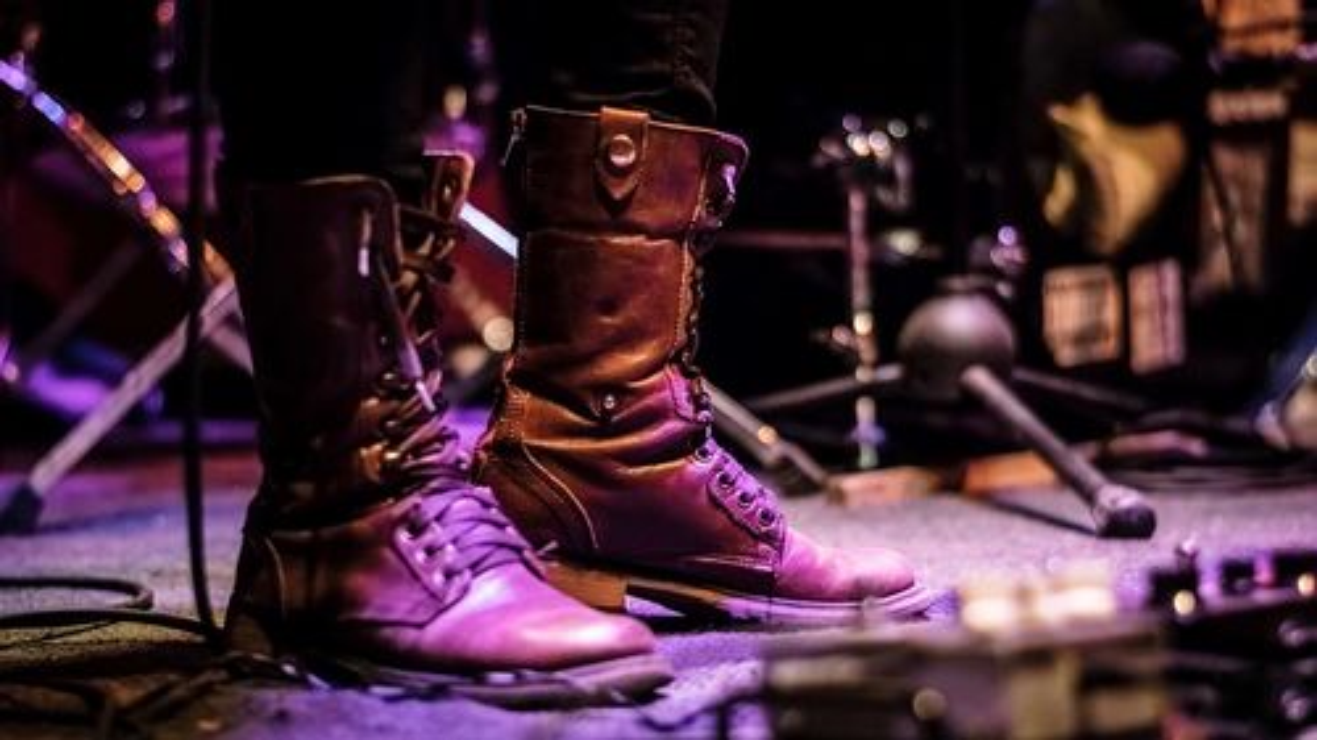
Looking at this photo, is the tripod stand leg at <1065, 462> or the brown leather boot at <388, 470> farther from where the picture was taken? Looks like the tripod stand leg.
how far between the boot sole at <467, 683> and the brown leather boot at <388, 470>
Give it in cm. Looks like 15 cm.
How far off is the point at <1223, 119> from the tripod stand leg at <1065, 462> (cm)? About 109 cm.
